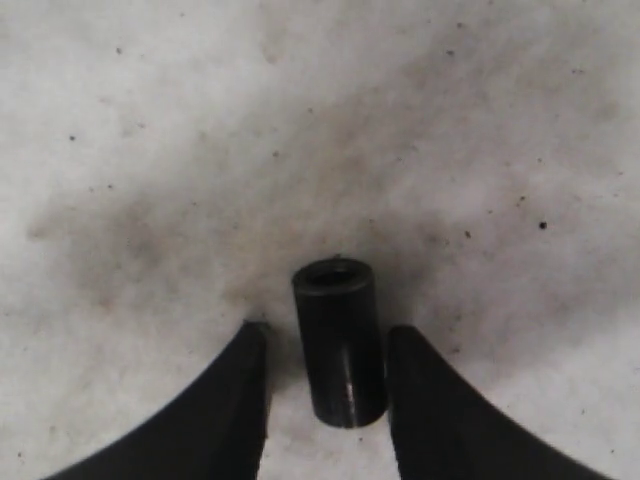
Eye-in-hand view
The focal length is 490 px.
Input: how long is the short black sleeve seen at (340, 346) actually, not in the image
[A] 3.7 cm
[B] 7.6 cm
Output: [A] 3.7 cm
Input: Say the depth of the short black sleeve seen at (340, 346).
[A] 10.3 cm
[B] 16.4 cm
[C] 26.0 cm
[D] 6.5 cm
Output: [A] 10.3 cm
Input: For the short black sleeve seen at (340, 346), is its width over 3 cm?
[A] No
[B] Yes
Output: [A] No
